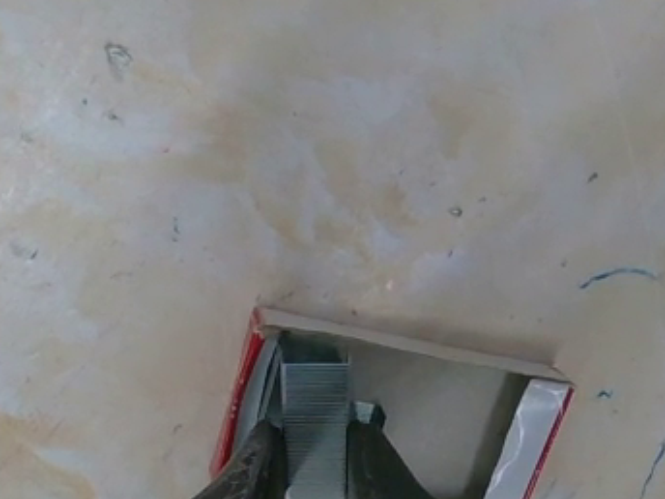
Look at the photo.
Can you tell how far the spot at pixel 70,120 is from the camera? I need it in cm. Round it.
Roughly 14 centimetres
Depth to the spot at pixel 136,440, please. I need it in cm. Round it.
Roughly 15 centimetres
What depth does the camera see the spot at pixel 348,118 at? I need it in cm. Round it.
Roughly 14 centimetres
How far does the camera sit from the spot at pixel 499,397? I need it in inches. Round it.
Roughly 6 inches
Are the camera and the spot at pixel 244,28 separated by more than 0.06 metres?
Yes
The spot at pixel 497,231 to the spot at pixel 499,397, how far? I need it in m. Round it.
Roughly 0.04 metres
